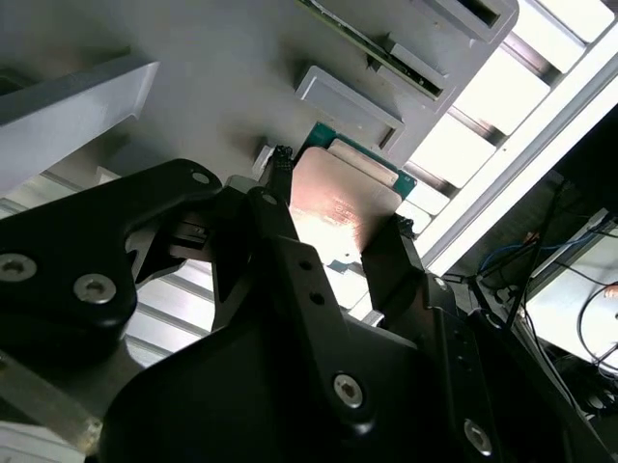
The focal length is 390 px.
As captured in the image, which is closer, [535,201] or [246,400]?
[246,400]

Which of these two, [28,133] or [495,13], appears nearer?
[28,133]

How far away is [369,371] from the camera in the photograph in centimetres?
6.8

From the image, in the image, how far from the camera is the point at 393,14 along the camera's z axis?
18.0cm

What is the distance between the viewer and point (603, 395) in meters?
1.554

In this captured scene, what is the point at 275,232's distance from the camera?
9.6cm

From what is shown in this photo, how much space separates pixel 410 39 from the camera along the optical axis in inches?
7.29

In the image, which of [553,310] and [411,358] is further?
[553,310]

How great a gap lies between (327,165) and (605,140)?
1149 millimetres

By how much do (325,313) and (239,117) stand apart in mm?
159

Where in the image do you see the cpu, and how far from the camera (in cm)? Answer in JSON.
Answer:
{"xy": [333, 175], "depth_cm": 13.8}

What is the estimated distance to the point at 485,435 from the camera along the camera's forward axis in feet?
0.221

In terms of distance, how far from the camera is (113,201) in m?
0.083

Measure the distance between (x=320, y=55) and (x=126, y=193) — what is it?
0.454ft

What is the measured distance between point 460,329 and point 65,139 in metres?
0.150

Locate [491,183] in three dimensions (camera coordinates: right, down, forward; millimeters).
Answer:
(113, -28, 234)

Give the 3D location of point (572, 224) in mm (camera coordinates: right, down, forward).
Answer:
(807, -17, 1155)

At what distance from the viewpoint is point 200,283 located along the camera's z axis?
0.282m
